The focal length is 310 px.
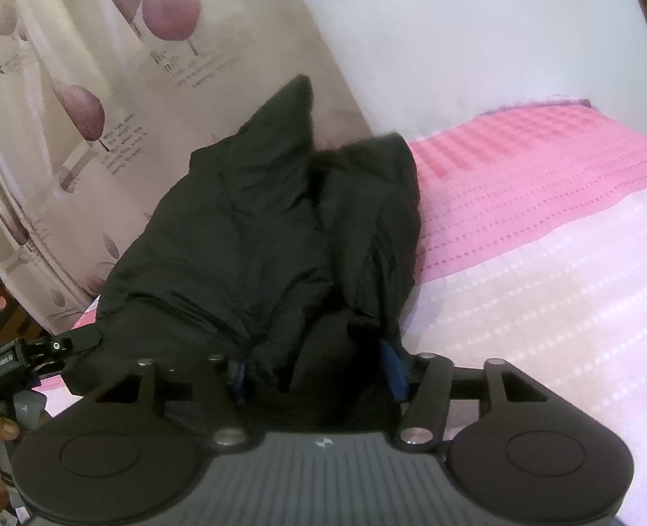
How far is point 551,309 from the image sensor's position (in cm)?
12.9

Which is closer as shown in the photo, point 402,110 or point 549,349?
point 549,349

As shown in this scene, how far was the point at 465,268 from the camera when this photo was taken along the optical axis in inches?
7.23

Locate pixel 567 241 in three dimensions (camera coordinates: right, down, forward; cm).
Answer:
(14.8, -1.3, 15.3)

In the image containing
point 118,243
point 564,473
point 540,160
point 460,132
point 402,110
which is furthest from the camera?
point 118,243

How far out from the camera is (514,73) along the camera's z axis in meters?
0.372

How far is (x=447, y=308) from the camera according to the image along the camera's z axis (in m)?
0.166

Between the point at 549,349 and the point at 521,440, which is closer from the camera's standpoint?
the point at 521,440

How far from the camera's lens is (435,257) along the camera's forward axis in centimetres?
20.4

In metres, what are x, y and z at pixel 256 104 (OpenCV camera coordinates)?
(-0.107, -0.255, 0.462)

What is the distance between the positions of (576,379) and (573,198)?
145mm

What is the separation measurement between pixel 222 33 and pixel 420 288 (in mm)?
470

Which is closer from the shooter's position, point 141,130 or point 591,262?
point 591,262

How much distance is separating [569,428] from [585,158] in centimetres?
26.6

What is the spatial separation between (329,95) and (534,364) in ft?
1.522

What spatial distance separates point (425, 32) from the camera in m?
0.371

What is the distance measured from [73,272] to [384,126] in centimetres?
94.5

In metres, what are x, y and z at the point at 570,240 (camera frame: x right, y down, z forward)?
(0.151, -0.014, 0.152)

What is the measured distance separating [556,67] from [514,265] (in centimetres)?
45.4

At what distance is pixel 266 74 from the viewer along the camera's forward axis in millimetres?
432

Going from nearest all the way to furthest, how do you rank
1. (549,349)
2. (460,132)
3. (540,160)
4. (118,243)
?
(549,349), (540,160), (460,132), (118,243)

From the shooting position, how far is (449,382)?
0.077m

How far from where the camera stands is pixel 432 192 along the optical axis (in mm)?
279
